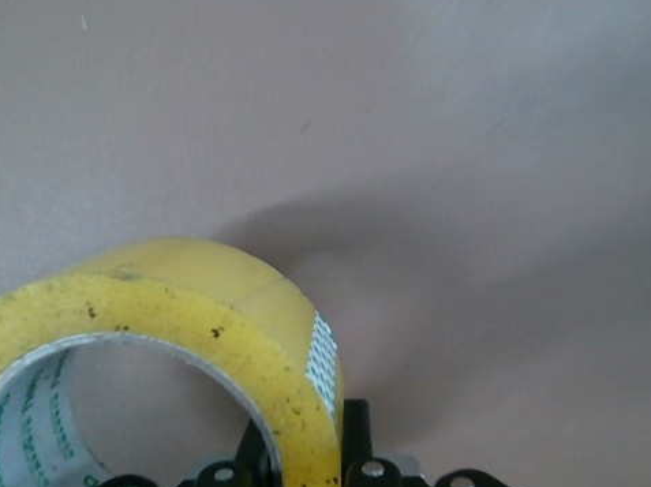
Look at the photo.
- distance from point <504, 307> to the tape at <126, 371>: 167mm
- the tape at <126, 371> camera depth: 238mm
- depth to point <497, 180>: 213mm
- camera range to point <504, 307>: 218mm
